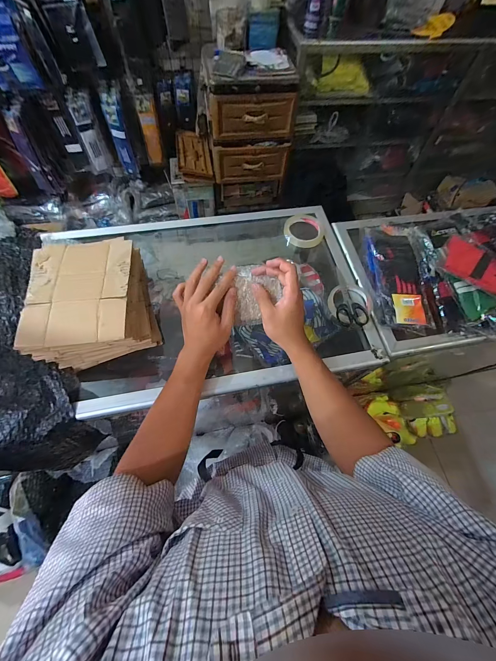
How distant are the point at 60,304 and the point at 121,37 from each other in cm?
154.0

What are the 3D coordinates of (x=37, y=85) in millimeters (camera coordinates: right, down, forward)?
(-971, -1131, 1223)

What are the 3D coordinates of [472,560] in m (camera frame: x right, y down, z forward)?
(0.192, 0.196, 0.223)

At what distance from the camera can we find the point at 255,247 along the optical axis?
232.9 cm

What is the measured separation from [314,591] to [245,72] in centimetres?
173.6

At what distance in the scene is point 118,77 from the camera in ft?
4.540

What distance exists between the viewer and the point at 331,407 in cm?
43.0

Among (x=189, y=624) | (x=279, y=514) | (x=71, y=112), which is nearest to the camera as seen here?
(x=189, y=624)

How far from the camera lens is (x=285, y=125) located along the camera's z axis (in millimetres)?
1373

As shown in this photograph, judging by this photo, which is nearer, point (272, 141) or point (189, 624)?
point (189, 624)

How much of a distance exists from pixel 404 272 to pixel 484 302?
0.163m

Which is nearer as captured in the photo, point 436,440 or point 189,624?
point 189,624

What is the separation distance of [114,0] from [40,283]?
4.912ft

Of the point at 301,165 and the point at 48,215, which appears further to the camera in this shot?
the point at 48,215

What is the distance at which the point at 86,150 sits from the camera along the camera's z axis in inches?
60.30

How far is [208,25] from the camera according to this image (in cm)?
130.2

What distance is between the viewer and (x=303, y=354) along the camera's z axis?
439 millimetres

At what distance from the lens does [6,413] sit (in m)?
0.428

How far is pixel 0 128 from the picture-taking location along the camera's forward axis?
141.0 centimetres

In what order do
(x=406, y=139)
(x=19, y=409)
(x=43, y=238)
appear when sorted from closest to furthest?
(x=19, y=409) → (x=43, y=238) → (x=406, y=139)

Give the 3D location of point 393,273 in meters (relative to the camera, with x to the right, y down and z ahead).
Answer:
(0.325, -0.126, 0.583)

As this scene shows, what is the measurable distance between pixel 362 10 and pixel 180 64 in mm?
951

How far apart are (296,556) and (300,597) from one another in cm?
5.7
